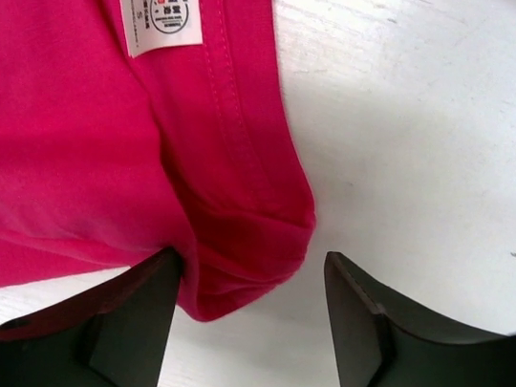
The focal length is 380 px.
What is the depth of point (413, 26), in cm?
13.9
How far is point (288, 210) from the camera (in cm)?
16.4
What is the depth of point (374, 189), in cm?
16.6
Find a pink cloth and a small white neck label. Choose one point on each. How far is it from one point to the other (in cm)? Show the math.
Pink cloth: pixel (74, 125), depth ≈ 14.7 cm
Small white neck label: pixel (161, 17), depth ≈ 13.5 cm
Offset in the image plane ≈ 5.3 cm
Depth offset = 14.7 - 13.5 = 1.2 cm
Total distance = √(offset in the image plane² + depth offset²) = √(5.3² + 1.2²) = 5.4 cm
